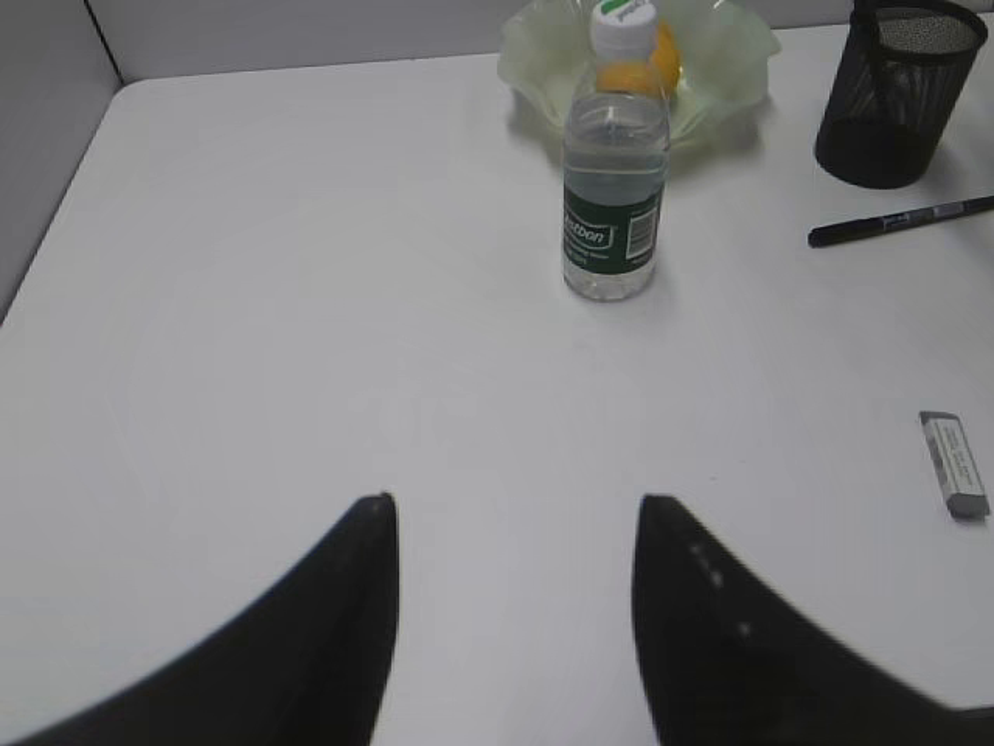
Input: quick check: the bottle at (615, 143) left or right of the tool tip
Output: right
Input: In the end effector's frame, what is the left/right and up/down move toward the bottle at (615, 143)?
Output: 57 mm to the right, then 32 mm up
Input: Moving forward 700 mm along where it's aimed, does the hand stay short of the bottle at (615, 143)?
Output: no
